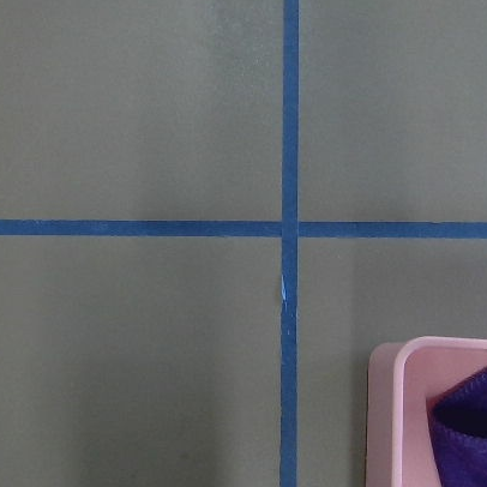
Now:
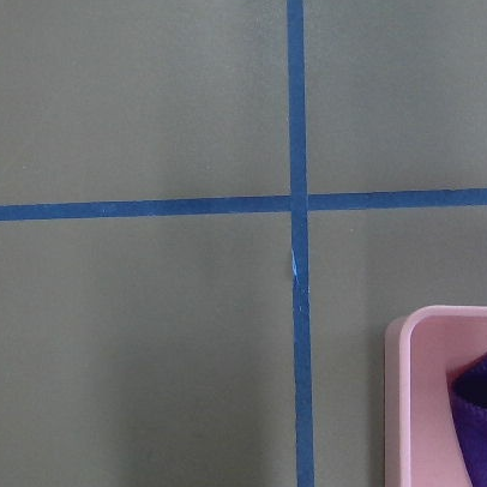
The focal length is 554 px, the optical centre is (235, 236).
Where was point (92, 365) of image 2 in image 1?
[78, 384]
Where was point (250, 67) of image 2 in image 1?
[245, 95]
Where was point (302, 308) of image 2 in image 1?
[290, 332]
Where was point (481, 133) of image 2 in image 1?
[463, 170]
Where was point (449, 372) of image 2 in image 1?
[429, 398]
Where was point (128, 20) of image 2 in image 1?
[127, 43]
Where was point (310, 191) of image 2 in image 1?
[300, 218]
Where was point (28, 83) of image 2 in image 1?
[22, 98]
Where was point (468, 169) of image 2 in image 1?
[450, 204]
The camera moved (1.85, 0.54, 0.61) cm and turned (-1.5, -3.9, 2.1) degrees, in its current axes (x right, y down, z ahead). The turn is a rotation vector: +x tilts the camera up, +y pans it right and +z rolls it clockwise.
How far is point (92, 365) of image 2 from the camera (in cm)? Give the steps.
Match in image 1: (78, 384)
Lens distortion: small
With the camera's turn undone = (78, 384) rotated by (1.5, 3.9, -2.1) degrees = (124, 371)
Shift in x = 124 - 92 = 32 px
Pixels from centre = 124 - 235 = -111 px
Depth = (focal length * move right - pixels from centre * move ahead) / shift = (554 * 1.85 - (-111) * 0.61) / 32 = (1024.9 - (-67.71)) / 32 = 1092.61 / 32 = 34.1 cm
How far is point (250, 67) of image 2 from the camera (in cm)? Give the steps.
Match in image 1: (245, 95)
Lens distortion: small
With the camera's turn undone = (245, 95) rotated by (1.5, 3.9, -2.1) degrees = (278, 78)
Shift in x = 278 - 250 = 28 px
Pixels from centre = 278 - 235 = 43 px
Depth = (focal length * move right - pixels from centre * move ahead) / shift = (554 * 1.85 - 43 * 0.61) / 28 = (1024.9 - 26.23) / 28 = 998.67 / 28 = 35.7 cm
